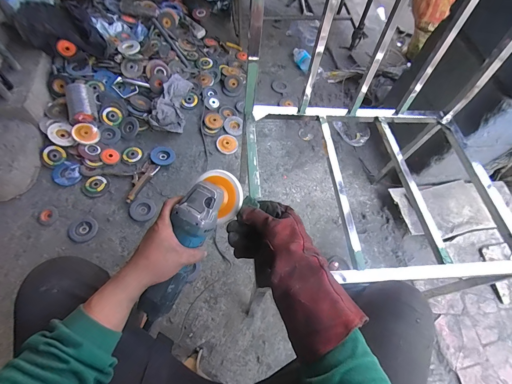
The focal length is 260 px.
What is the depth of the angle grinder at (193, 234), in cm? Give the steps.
Edge pixels: (230, 173), (137, 309)
True size ≈ 27.4 cm
Apparent size = √((230 − 137)² + (309 − 173)²) = 165 px
Distance = focal length × true size / apparent size = 260 × 27.4 / 165 = 43.2 cm
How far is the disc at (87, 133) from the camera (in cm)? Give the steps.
Edge pixels: (70, 133), (100, 133)
True size ≈ 11.9 cm
Apparent size = 100 − 70 = 30 px
Distance = focal length × true size / apparent size = 260 × 11.9 / 30 = 103.1 cm
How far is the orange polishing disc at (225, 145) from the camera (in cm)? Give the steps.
Edge pixels: (215, 144), (238, 144)
True size ≈ 10.0 cm
Apparent size = 238 − 215 = 23 px
Distance = focal length × true size / apparent size = 260 × 10.0 / 23 = 113.0 cm
